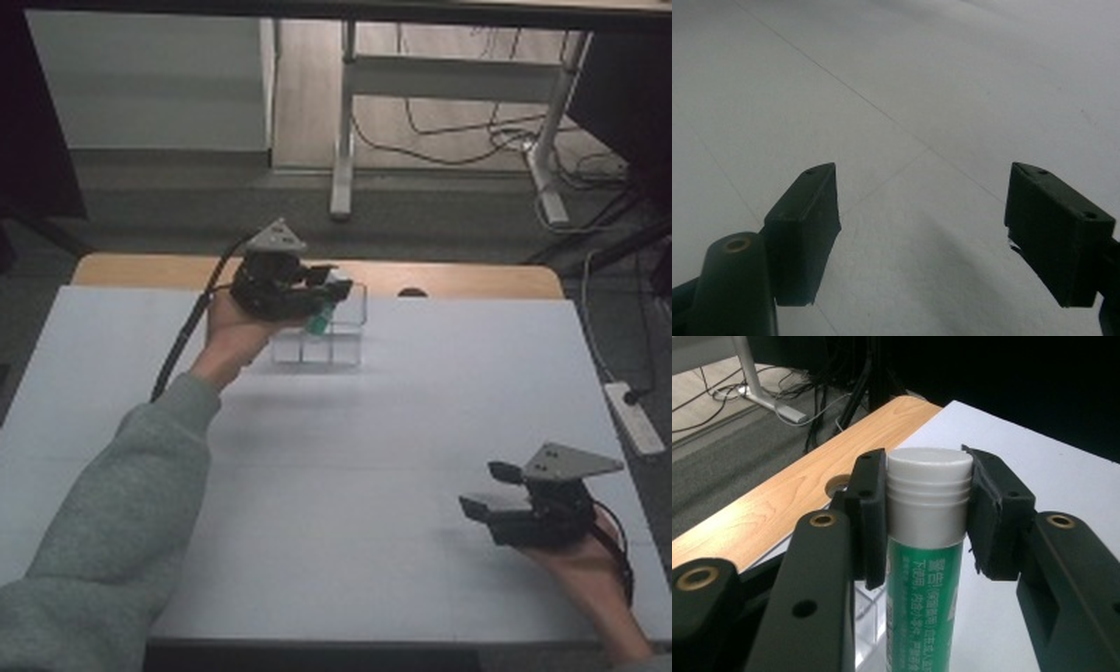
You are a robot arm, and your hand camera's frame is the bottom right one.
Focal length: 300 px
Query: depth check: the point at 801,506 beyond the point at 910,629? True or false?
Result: true
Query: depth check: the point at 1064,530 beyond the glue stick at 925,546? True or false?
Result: false
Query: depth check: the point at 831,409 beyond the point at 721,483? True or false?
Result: true
